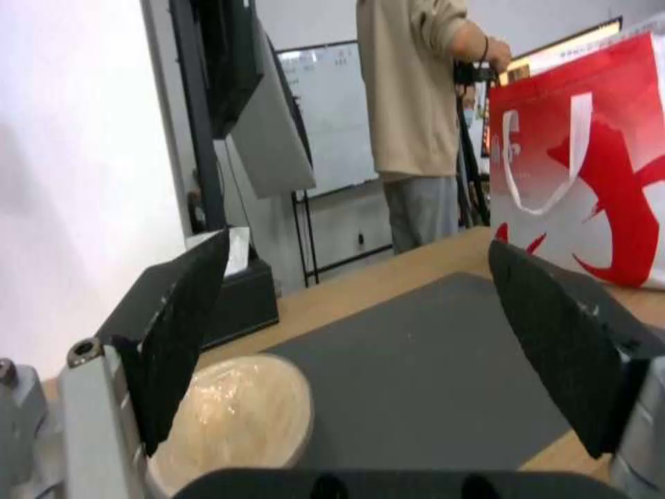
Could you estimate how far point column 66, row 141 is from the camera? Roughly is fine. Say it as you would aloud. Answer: Six hundred eighty millimetres
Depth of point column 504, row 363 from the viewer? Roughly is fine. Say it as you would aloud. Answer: Four hundred thirty-seven millimetres
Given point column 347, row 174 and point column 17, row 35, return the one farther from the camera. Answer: Point column 347, row 174
